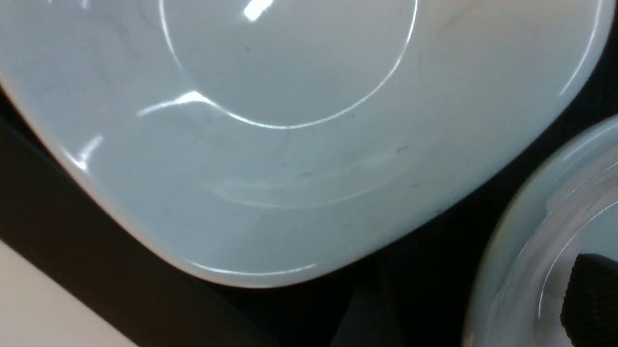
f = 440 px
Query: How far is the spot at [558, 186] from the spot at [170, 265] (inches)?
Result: 3.7
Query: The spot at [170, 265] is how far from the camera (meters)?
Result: 0.106
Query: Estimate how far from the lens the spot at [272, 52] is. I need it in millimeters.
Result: 114
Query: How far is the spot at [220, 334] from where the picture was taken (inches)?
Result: 4.4
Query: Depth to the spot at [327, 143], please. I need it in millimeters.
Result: 115
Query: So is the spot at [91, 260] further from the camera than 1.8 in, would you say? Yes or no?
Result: Yes.
